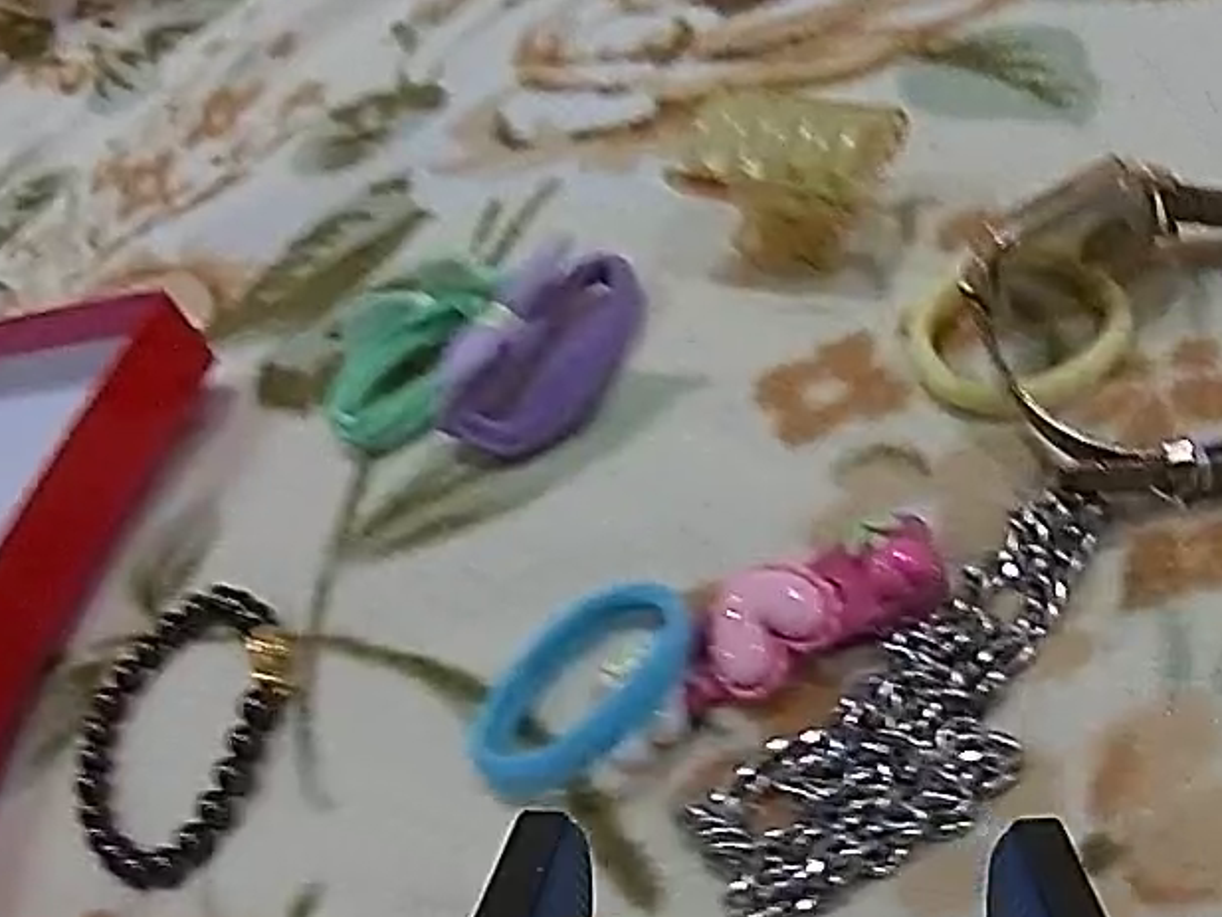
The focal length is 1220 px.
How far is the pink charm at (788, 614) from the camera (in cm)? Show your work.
Real size: about 4.3 cm
Endpoints: (691, 669), (933, 534)
Size in pixels = sqrt((933 - 691)^2 + (669 - 534)^2) = 277 px
Distance = focal length * real size / size in pixels = 1220 * 4.3 / 277 = 18.9 cm
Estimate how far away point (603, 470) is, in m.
0.230
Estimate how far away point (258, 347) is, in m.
0.322
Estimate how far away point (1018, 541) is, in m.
0.186
